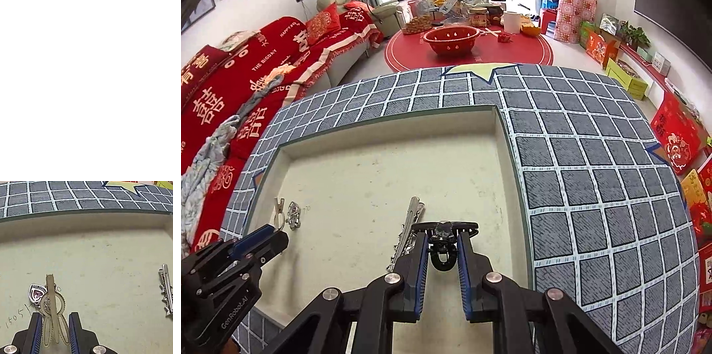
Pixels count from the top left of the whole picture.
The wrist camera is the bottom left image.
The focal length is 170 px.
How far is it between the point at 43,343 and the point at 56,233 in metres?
0.132

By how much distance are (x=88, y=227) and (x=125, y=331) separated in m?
0.134

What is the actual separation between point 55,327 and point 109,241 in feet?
0.437

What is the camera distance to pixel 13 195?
26.7 cm

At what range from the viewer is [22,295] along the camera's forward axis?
0.507 feet

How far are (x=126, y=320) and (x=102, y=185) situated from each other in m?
0.284

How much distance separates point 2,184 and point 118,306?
31.2cm

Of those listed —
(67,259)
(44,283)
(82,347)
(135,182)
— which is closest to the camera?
(82,347)

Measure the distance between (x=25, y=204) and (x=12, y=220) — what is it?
3.57 inches

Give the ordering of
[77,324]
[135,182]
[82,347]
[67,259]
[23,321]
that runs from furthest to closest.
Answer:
1. [135,182]
2. [67,259]
3. [23,321]
4. [77,324]
5. [82,347]

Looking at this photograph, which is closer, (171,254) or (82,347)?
(82,347)

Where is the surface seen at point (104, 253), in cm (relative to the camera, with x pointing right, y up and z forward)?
(2.3, 1.7, 20.5)

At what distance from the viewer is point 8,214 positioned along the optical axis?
0.228 meters

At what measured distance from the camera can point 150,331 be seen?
0.508 ft

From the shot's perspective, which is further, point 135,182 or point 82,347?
point 135,182

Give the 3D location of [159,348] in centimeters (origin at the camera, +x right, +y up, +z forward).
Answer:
(7.7, -7.8, 14.6)

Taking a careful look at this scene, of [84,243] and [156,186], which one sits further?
[156,186]

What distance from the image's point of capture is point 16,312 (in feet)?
0.471

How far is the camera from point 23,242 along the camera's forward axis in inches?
7.66

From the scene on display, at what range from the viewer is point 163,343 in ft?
0.491

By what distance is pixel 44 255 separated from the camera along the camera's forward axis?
188mm

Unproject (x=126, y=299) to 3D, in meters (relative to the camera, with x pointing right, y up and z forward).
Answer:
(0.043, -0.033, 0.172)

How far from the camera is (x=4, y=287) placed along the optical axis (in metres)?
0.156
